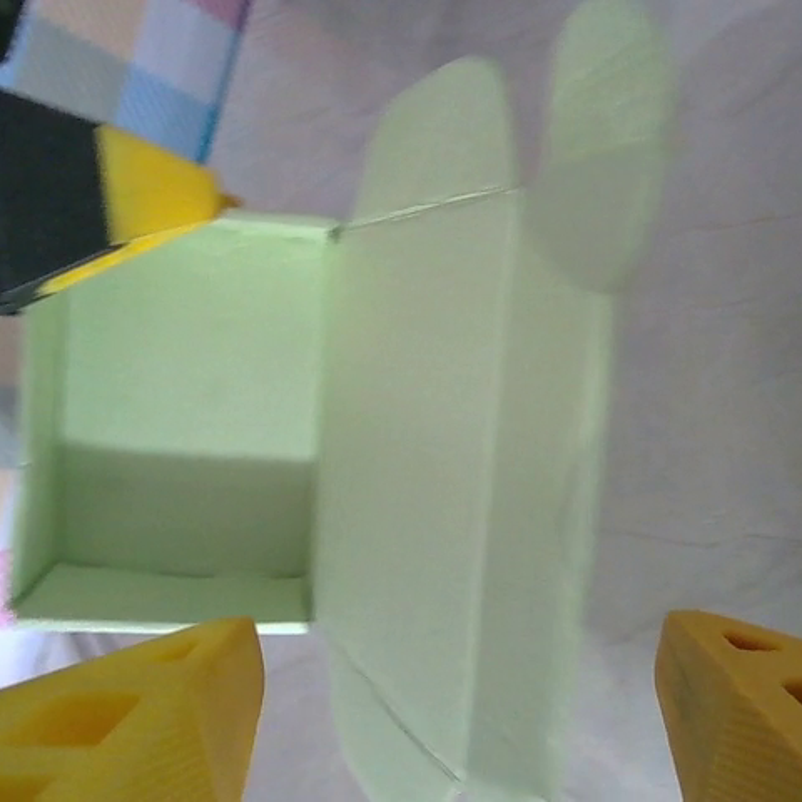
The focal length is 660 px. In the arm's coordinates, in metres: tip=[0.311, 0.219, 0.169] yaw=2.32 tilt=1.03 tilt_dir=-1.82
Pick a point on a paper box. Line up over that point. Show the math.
Paper box: at (296, 425)
Where the gripper would land: (796, 641)
Gap right in the image ≈ -0.145 m
Gap up in the image ≈ 0.082 m
Image right, in the arm's axes = (cos(yaw), sin(yaw)) = (cos(2.32), sin(2.32)) = (-0.681, 0.732)
Image up, in the arm's axes = (-sin(yaw), cos(yaw)) = (-0.732, -0.681)
Move = gap right × image right + gap up × image up = -0.145 × (-0.681, 0.732) + 0.082 × (-0.732, -0.681) = (0.039, -0.162) m
Goal = tip + move = (0.311, 0.219) + (0.039, -0.162) = (0.350, 0.057) m
Length of the move = √(0.039² + (-0.162)²) = 0.167 m
Lined up before moving (within 0.02 m)? 0.167 ≥ 0.02, so no
